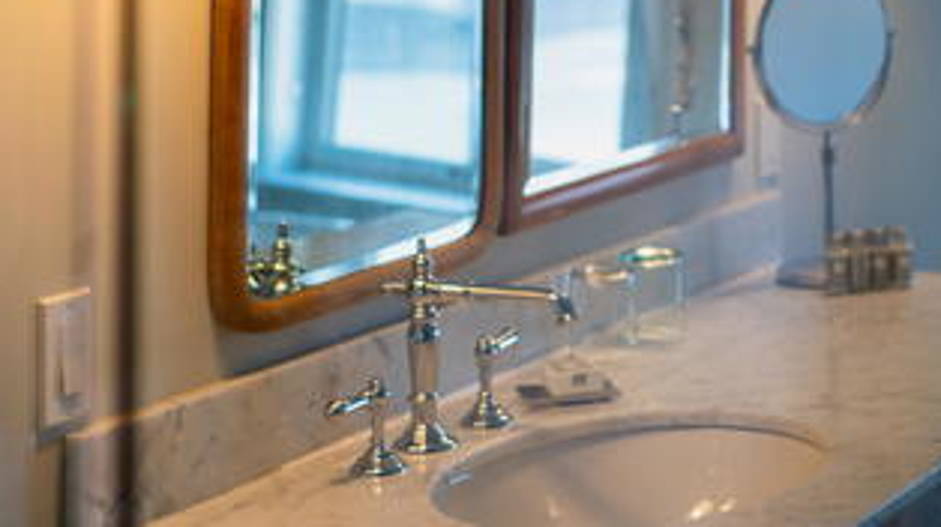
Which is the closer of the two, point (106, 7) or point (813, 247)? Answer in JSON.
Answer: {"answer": "point (106, 7)"}
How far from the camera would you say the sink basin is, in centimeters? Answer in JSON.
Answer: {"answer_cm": 305}
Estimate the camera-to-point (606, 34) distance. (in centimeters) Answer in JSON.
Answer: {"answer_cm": 311}
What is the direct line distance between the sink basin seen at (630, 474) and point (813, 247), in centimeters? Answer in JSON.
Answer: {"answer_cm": 44}
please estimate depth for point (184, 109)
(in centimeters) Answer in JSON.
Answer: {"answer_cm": 286}
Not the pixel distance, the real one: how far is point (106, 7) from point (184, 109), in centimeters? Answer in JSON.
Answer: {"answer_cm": 13}
